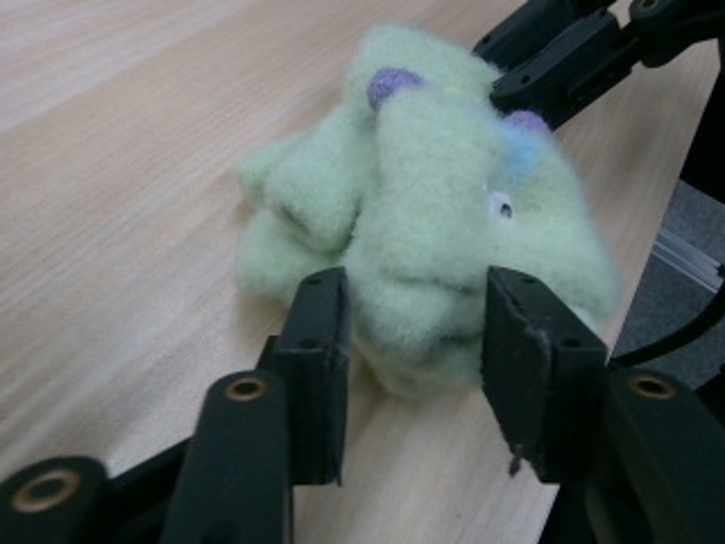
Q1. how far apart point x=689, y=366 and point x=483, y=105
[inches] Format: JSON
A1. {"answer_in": 38.2}

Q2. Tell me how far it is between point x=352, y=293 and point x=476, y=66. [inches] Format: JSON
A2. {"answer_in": 4.1}

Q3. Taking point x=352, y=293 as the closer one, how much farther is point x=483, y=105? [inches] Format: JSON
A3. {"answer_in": 2.3}

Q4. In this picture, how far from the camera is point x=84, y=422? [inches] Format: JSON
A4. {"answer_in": 4.5}

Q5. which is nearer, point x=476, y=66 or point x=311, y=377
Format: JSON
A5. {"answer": "point x=311, y=377"}

